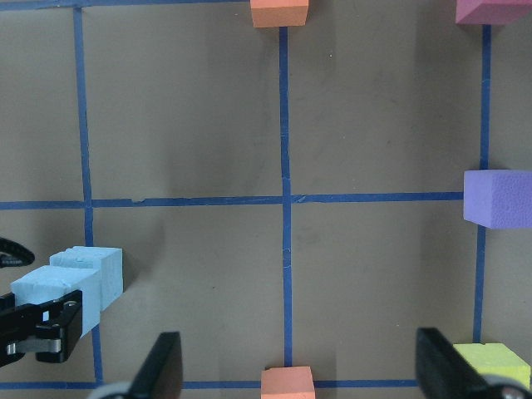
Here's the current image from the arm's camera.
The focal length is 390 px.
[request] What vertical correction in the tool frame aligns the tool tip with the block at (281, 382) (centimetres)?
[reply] Down by 19.1 cm.
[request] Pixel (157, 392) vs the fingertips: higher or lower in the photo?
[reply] Lower.
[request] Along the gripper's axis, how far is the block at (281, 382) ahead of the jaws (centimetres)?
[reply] Approximately 27.8 cm.
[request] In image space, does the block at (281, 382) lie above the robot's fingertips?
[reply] No.
